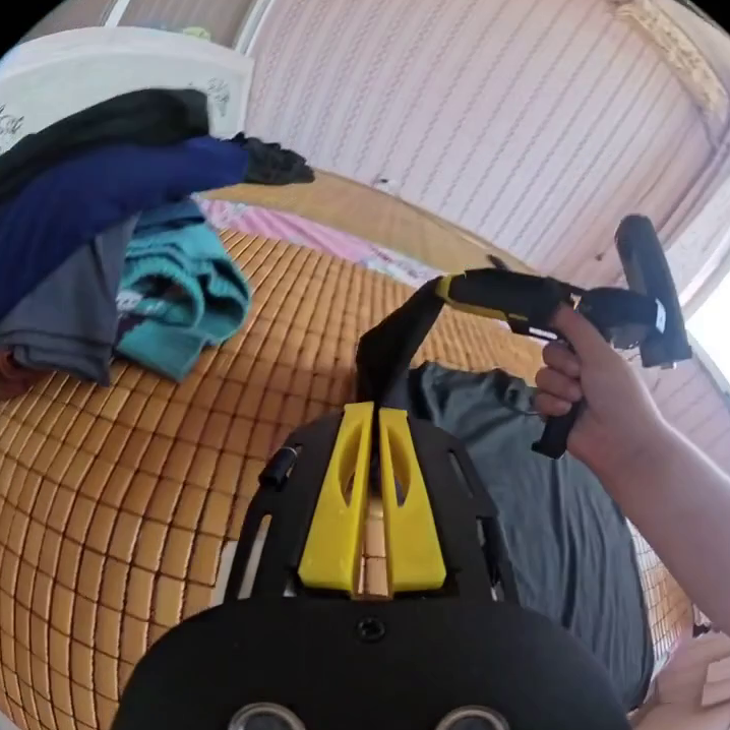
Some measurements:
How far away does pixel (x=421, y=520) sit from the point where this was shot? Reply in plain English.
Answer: Pixel (x=421, y=520) sits 2.7 inches from the camera.
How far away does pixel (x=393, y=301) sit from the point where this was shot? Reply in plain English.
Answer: Pixel (x=393, y=301) sits 23.0 inches from the camera.
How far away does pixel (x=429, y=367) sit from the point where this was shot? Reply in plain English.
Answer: Pixel (x=429, y=367) sits 18.2 inches from the camera.
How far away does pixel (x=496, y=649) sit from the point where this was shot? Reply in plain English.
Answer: Pixel (x=496, y=649) sits 1.3 inches from the camera.
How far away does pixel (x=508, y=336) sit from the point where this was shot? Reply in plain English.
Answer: Pixel (x=508, y=336) sits 27.6 inches from the camera.
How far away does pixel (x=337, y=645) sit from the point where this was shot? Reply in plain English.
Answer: Pixel (x=337, y=645) sits 1.4 inches from the camera.
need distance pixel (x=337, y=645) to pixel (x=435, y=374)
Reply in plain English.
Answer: The distance from pixel (x=337, y=645) to pixel (x=435, y=374) is 17.6 inches.
